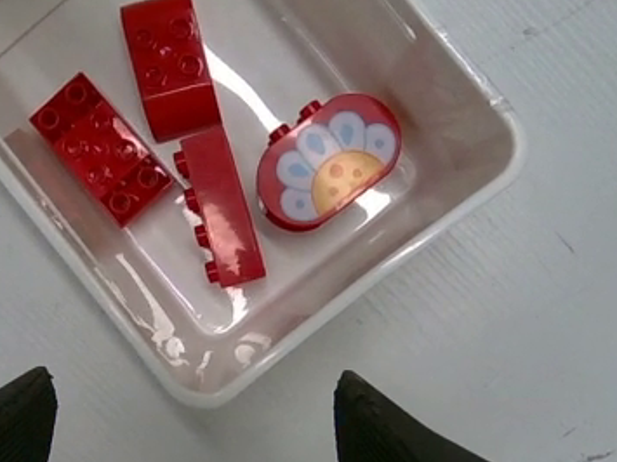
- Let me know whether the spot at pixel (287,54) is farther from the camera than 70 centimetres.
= No.
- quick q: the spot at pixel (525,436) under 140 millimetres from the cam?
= No.
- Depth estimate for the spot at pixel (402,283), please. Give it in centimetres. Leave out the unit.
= 31.6
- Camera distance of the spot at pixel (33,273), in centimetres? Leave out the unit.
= 30.5
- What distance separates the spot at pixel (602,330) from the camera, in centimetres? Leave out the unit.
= 32.0
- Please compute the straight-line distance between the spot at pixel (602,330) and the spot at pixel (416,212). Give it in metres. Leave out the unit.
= 0.106
